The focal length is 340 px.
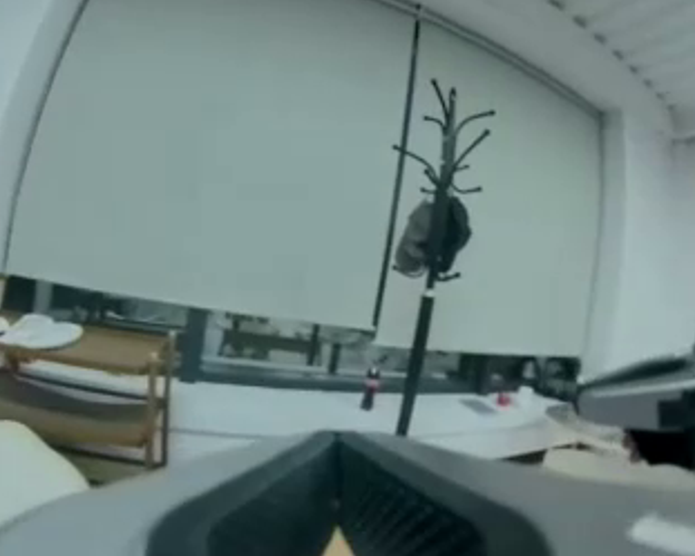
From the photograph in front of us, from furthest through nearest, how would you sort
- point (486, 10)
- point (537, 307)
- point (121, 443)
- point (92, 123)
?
point (537, 307), point (486, 10), point (92, 123), point (121, 443)

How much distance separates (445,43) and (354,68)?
0.636 metres

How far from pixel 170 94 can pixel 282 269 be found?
3.016ft

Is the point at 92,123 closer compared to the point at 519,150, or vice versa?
the point at 92,123

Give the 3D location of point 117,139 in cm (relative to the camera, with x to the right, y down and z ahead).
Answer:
(-96.6, -58.1, 117.1)

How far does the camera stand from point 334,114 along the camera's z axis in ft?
4.830

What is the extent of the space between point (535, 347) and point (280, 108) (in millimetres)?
2021

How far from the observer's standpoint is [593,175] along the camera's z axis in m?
2.124

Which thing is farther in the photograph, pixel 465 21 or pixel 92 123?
pixel 465 21

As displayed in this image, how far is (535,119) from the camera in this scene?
1.896 metres

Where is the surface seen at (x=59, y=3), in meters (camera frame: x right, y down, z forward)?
(-1.220, -1.173, 0.884)

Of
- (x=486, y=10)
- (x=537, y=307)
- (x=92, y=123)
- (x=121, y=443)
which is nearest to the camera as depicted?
(x=121, y=443)

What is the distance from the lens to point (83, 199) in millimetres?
1145

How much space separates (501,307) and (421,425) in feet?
2.773

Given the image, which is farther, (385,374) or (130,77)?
(385,374)

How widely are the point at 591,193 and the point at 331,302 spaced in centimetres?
205.4

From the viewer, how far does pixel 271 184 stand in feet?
4.608

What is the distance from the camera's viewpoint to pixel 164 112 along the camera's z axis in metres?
1.226

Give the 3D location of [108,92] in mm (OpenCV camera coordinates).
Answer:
(-1027, -800, 1134)

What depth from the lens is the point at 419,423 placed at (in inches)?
59.46

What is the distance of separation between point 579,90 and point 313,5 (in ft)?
6.374

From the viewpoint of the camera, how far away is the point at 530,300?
6.419ft

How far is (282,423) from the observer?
1.297 meters
